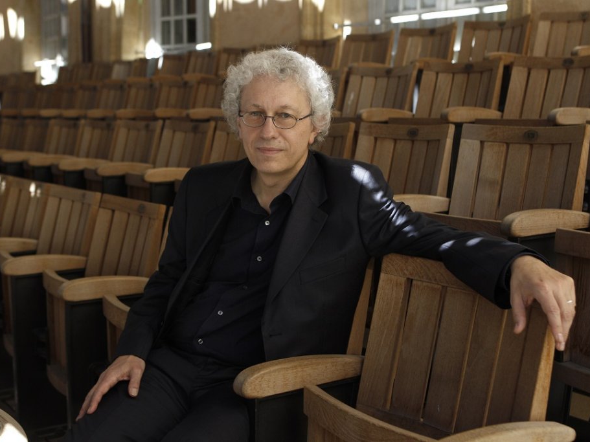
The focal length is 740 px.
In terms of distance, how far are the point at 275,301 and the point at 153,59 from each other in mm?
6948

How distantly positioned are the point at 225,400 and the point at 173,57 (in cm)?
640

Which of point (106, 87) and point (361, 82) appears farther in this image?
point (106, 87)

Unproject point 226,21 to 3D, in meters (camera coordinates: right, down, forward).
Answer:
(-0.72, -2.11, 7.78)

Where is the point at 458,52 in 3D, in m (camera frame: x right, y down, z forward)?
(1.14, -1.18, 5.15)

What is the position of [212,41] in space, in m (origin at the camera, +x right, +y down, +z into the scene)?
(-0.89, -1.93, 7.91)

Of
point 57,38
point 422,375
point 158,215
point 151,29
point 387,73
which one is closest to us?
point 422,375

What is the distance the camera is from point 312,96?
1.59 metres

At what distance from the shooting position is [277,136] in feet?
5.13

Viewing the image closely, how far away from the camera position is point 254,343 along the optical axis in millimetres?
1582

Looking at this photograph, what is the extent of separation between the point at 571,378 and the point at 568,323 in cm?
50

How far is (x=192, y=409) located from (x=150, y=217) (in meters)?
1.04

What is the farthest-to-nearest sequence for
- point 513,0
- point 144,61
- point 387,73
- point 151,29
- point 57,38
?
point 57,38 > point 151,29 > point 144,61 > point 513,0 > point 387,73

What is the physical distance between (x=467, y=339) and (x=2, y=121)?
19.9 ft

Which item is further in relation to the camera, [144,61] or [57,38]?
[57,38]

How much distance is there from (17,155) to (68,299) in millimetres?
2984

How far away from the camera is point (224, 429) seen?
1419 millimetres

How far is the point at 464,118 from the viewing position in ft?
9.83

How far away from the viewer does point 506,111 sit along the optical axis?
3.25 m

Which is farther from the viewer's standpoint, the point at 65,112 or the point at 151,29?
the point at 151,29

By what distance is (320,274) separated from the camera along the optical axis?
1.52 metres

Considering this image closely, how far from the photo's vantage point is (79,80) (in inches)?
352

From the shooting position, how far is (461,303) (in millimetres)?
1341
